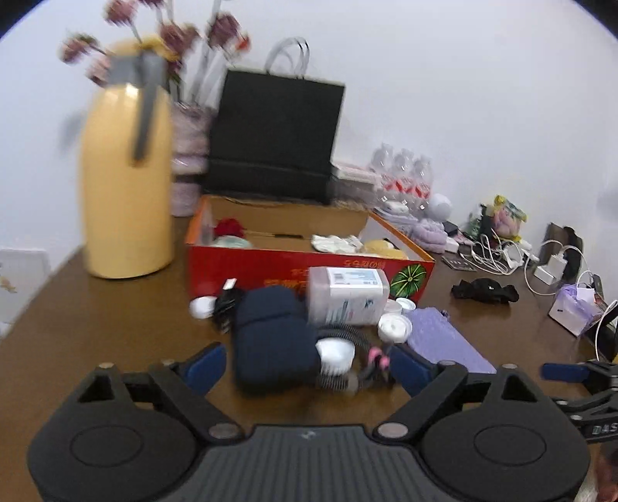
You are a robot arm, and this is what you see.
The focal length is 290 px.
Is it the white label located at <348, 295> or the dark navy pouch located at <270, 340> that's farther from the camera? Tell me briefly.
Answer: Farther: the white label
Is it the yellow thermos jug located at <124, 185> or the black paper bag located at <274, 139> that's farther from the camera? Tell me briefly.
Answer: Farther: the black paper bag
Is it the open red cardboard box located at <247, 267> or the hairbrush located at <340, 377> that's farther from the camera? Tell me briefly.
Answer: Farther: the open red cardboard box
